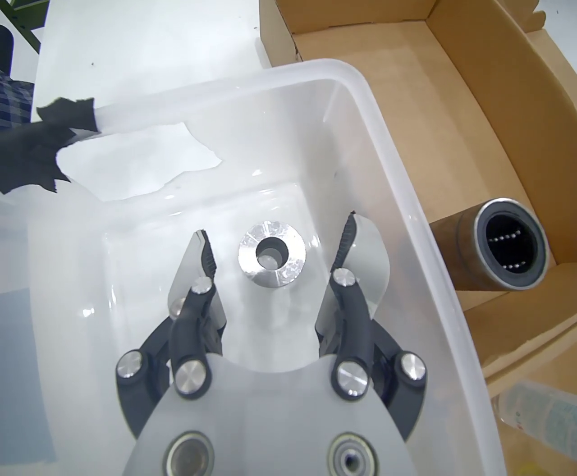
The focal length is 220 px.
<question>Distance from camera: which is greater, the point at (87, 289) or the point at (505, 227)?</question>
<answer>The point at (87, 289).</answer>
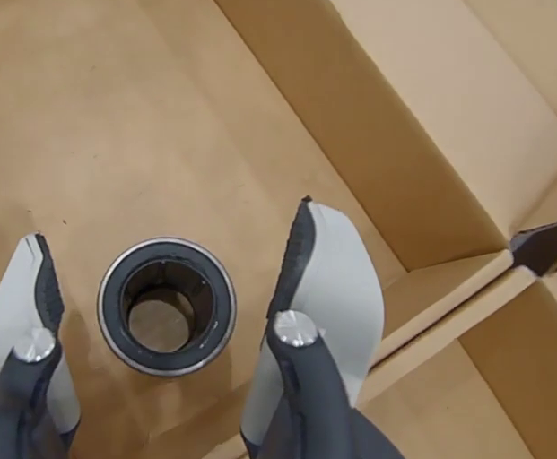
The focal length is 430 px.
<question>Distance from camera: which is greater, the point at (151, 351) or the point at (274, 188)?</question>
<answer>The point at (274, 188).</answer>
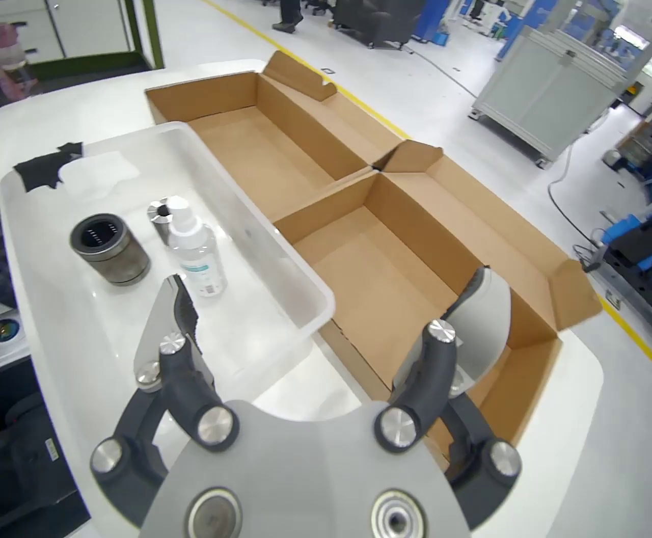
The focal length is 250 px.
<question>Distance from camera: which is greater, the point at (398, 243) or the bottle seen at (195, 253)?</question>
<answer>The point at (398, 243).</answer>
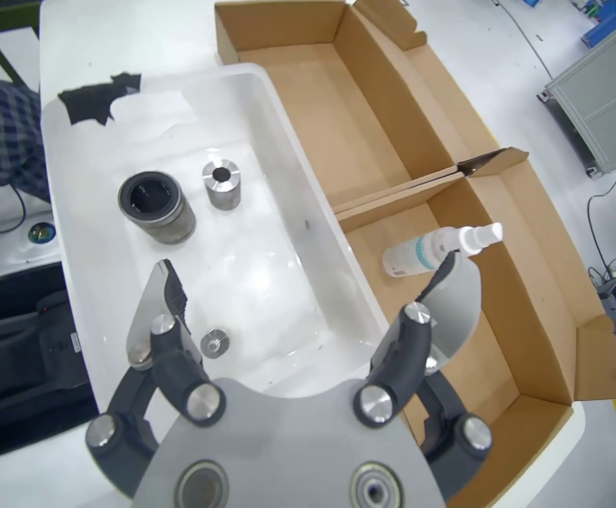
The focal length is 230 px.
<question>Distance from camera: which is greater, the point at (257, 143) or the white spray bottle seen at (433, 250)?</question>
<answer>The point at (257, 143).</answer>
